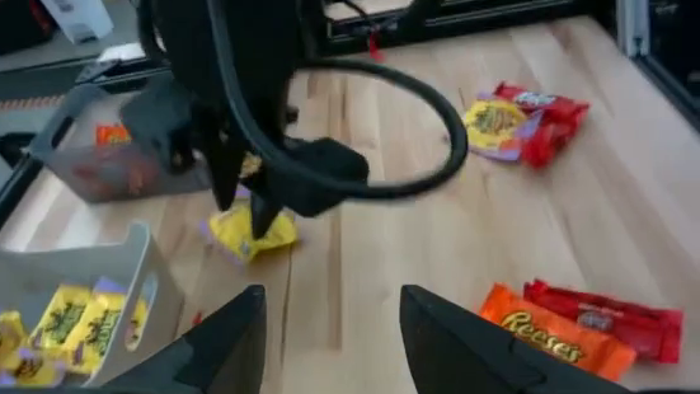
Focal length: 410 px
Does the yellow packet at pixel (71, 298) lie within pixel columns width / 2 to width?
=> no
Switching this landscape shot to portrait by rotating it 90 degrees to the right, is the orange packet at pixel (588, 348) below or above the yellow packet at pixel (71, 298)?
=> below
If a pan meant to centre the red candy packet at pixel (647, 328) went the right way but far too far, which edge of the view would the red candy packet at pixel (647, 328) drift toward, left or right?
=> left
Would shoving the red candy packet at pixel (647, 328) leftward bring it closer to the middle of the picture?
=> yes
